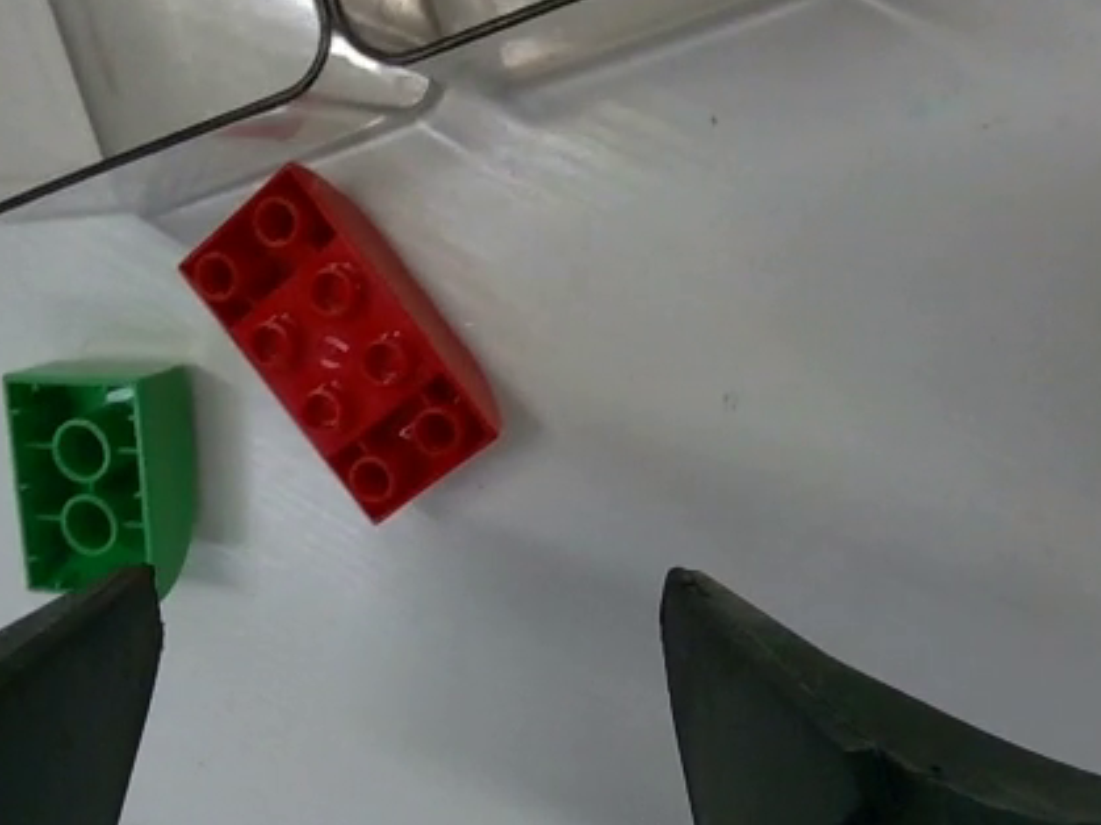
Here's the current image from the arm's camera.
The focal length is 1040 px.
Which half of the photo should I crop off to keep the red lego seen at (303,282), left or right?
right
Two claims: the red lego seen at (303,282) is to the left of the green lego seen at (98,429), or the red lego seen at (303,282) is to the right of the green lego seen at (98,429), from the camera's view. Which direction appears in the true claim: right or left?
right
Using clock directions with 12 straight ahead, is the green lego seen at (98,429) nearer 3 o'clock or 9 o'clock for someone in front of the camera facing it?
3 o'clock
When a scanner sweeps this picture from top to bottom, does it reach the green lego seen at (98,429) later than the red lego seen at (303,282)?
yes
